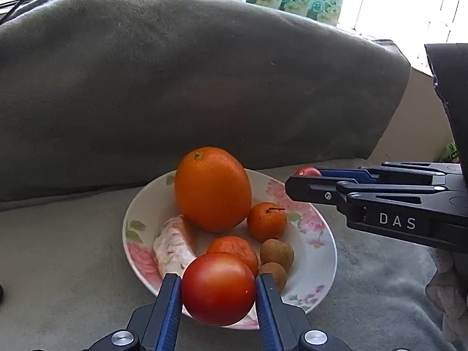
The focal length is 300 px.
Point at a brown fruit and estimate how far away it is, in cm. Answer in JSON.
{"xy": [277, 252], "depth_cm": 23.5}
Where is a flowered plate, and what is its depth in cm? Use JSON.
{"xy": [311, 273], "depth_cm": 22.9}
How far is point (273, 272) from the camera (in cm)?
21.9
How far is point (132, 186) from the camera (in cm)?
30.3
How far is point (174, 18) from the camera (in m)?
0.208
